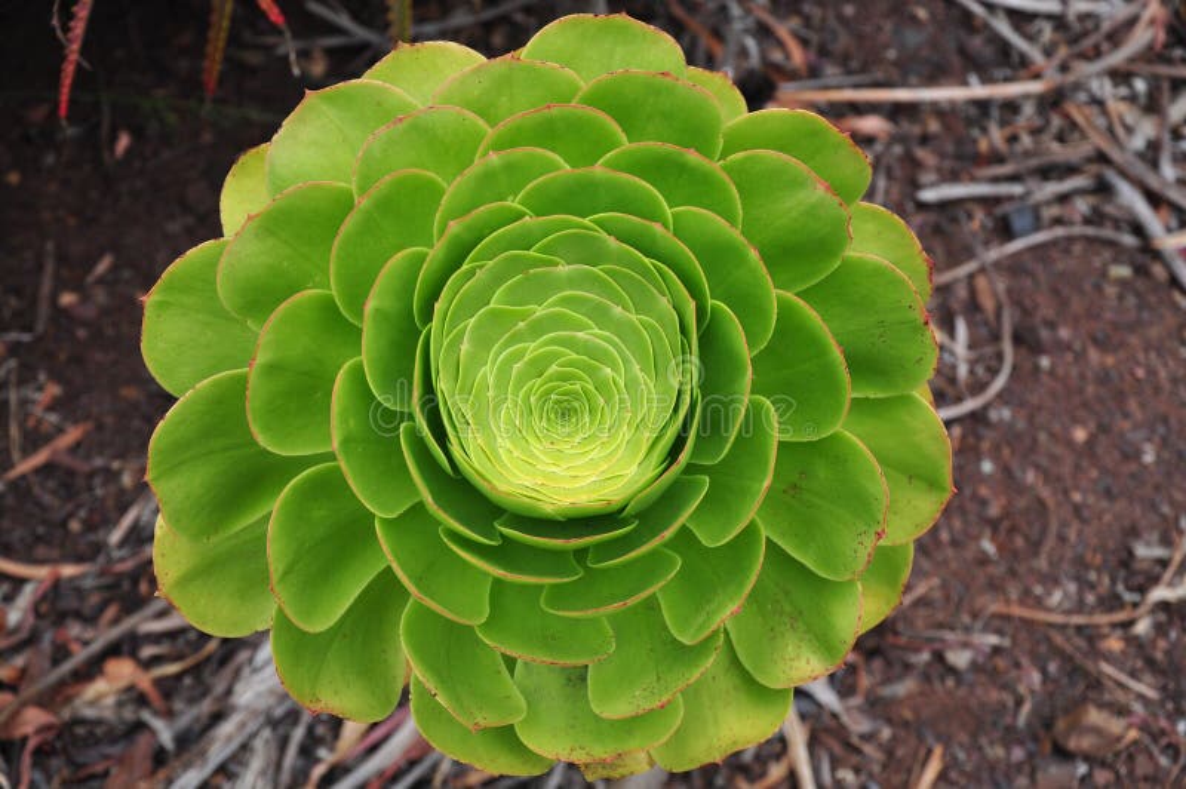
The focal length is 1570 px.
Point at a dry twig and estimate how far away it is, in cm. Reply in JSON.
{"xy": [1031, 245], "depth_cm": 81.5}
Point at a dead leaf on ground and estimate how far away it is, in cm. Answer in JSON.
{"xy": [123, 681], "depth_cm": 69.7}
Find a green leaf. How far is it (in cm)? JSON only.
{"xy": [215, 461], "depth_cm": 50.1}
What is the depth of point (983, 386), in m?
0.784
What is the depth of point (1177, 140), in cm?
84.6
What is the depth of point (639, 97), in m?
0.499
